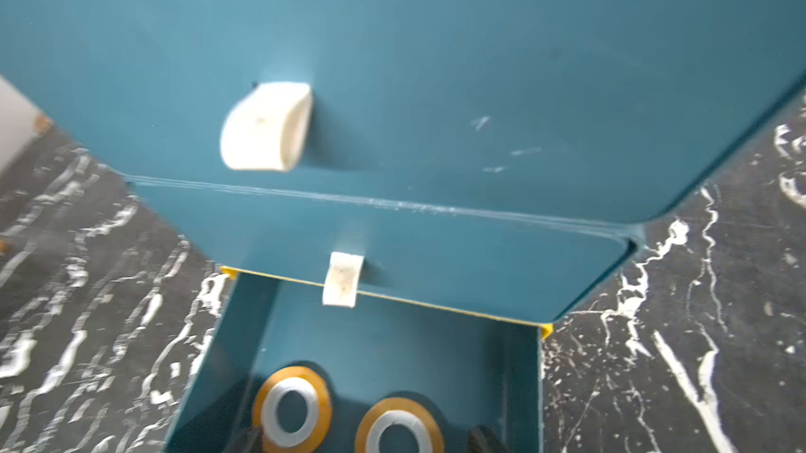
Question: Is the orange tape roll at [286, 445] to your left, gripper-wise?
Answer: Yes.

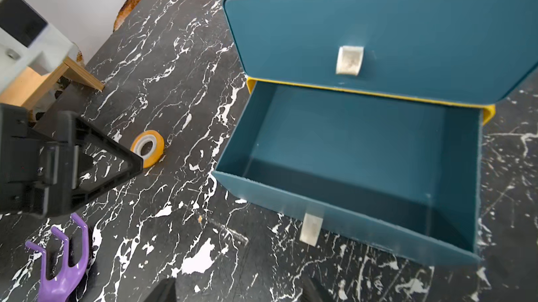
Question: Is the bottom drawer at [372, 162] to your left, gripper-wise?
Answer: No.

